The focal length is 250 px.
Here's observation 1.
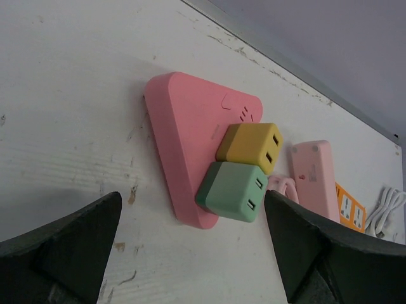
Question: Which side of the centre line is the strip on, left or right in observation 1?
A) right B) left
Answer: A)

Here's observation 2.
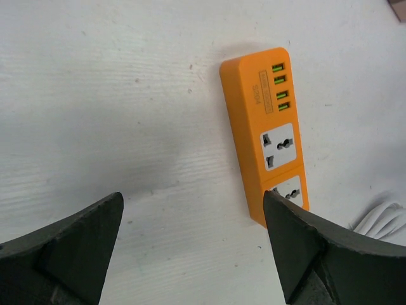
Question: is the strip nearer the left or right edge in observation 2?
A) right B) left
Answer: A)

